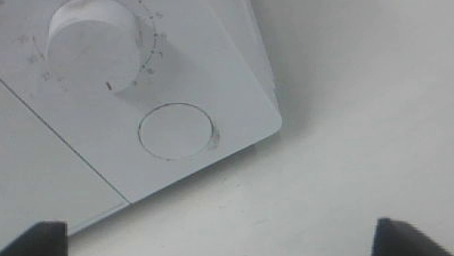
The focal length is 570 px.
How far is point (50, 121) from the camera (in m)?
0.259
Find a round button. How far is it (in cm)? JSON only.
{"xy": [177, 132], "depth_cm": 27.0}
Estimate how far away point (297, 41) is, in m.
0.352
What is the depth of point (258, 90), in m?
0.261
